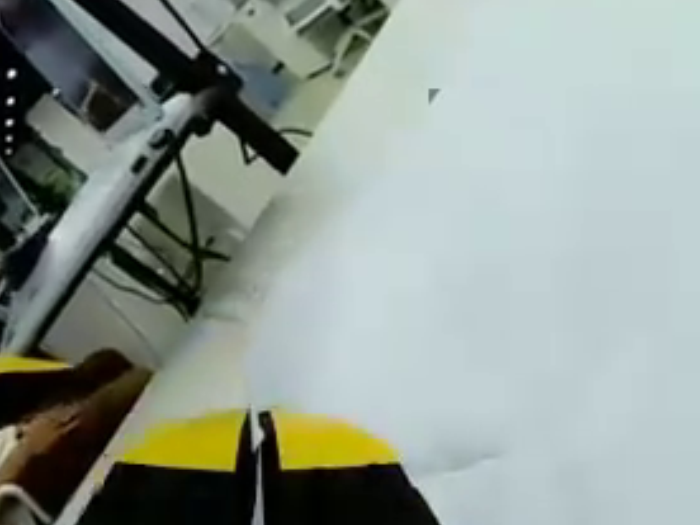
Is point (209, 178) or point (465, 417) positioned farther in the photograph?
point (209, 178)

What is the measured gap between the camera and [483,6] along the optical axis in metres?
0.424

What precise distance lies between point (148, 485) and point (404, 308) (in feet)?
0.647

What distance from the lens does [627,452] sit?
5.31 inches

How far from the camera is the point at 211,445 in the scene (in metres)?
0.092

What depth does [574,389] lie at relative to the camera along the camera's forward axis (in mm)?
164

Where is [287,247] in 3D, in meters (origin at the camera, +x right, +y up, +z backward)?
(-0.048, 0.012, -0.416)

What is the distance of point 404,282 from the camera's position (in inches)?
10.91

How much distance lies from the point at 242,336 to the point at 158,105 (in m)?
0.184

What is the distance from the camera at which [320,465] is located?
0.295 ft

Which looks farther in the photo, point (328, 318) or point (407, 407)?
point (328, 318)

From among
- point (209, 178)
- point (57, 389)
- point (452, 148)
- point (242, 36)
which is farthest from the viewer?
point (242, 36)

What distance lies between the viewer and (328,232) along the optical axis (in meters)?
0.380

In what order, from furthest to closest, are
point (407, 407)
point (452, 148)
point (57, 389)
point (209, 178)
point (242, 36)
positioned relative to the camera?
point (242, 36) → point (209, 178) → point (452, 148) → point (407, 407) → point (57, 389)

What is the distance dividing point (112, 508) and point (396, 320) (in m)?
0.202

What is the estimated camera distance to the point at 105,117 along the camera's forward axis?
0.515 metres

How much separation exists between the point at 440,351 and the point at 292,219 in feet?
0.805

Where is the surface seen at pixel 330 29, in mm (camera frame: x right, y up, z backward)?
(-86, 1459, -3154)

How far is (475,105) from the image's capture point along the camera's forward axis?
336 mm

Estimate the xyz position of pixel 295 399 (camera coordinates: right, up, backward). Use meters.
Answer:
(-0.027, -0.074, -0.281)

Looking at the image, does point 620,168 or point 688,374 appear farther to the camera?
point 620,168

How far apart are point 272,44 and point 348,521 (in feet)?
11.884

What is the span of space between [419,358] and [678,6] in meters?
0.223
